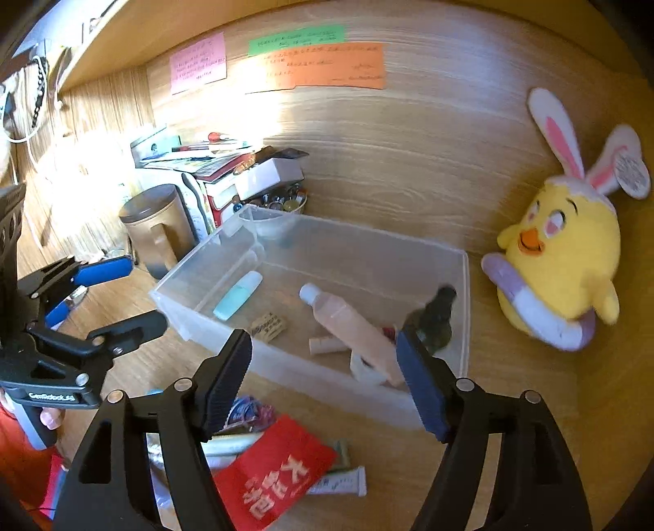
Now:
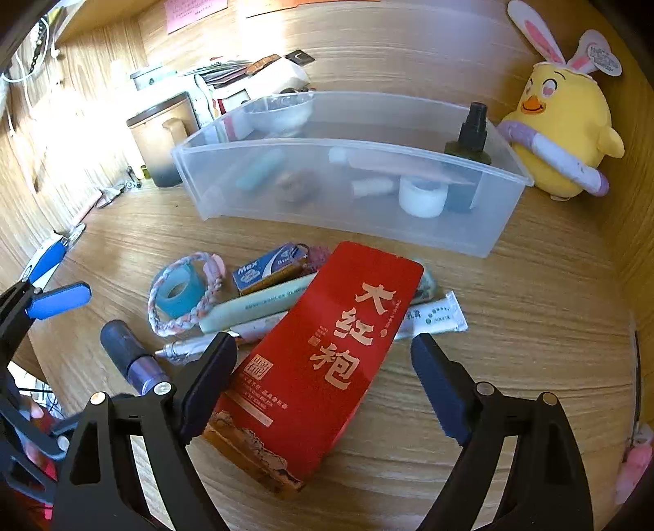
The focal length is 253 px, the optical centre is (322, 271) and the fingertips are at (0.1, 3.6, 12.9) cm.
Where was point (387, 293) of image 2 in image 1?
[303, 468]
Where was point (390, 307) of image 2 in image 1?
[302, 480]
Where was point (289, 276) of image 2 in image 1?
[239, 432]
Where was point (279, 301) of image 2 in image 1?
[229, 450]
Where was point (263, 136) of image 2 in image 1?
[247, 248]
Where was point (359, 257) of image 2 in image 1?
[291, 435]
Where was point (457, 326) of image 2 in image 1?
[357, 492]
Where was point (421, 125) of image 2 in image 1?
[399, 266]
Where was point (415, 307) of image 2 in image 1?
[328, 475]
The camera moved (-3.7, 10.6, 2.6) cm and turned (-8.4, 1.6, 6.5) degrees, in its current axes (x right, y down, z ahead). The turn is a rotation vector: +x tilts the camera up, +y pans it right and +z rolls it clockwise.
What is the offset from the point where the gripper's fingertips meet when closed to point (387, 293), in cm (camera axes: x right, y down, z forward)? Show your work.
In image 1: (303, 468)
Lens distortion: too large to triangulate
Depth: about 12.4 cm
Right of the camera = (x - centre x) * depth / focal length = (387 - 322) * 12.4 / 253 = 3.2 cm
Down from the camera = (y - centre y) * depth / focal length = (293 - 271) * 12.4 / 253 = 1.1 cm
Offset = (right, down, depth) - fingertips = (3.2, 1.1, 12.4) - (0.1, 3.6, 12.9) = (3.1, -2.5, -0.5) cm
Between the fingers? no
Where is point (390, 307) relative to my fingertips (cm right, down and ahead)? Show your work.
In image 1: (302, 480)
Lens distortion: too large to triangulate
Depth: about 11.9 cm
Right of the camera = (x - centre x) * depth / focal length = (390 - 322) * 11.9 / 253 = 3.2 cm
Down from the camera = (y - centre y) * depth / focal length = (307 - 271) * 11.9 / 253 = 1.7 cm
Offset = (right, down, depth) - fingertips = (3.2, 1.7, 11.9) - (0.1, 3.6, 12.9) = (3.1, -1.9, -1.0) cm
Between the fingers? no
